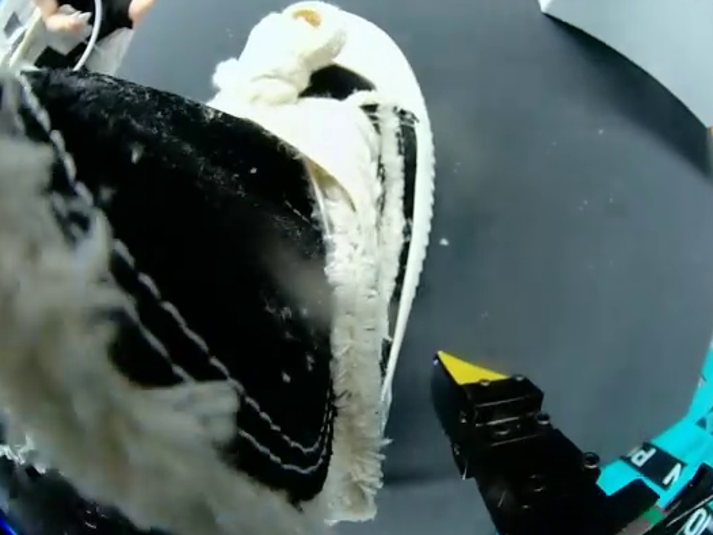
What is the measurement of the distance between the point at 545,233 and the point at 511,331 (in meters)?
0.057

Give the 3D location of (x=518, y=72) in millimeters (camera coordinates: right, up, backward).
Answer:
(99, 120, -126)

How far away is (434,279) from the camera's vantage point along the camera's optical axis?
0.139 meters

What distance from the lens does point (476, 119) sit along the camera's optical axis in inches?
5.16

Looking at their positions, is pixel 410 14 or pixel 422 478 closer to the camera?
pixel 410 14

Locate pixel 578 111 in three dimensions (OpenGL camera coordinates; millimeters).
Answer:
(143, 100, -124)

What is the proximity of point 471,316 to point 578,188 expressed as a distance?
102mm

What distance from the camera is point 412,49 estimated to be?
5.11 inches

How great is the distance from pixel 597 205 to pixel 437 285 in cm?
11.8

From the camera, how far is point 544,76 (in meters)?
0.124

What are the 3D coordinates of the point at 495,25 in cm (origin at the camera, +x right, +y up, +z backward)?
(9.1, 16.2, -12.3)

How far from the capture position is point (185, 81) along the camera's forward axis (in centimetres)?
14.0

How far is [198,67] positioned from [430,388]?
25.1cm

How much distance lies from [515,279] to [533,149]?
75mm

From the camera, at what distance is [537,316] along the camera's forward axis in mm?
137

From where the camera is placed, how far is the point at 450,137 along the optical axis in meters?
0.133

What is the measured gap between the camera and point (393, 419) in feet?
0.481

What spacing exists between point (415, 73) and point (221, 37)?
140 mm

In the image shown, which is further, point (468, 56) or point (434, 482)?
point (434, 482)

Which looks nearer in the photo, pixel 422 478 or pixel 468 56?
pixel 468 56

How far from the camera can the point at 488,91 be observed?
0.423ft
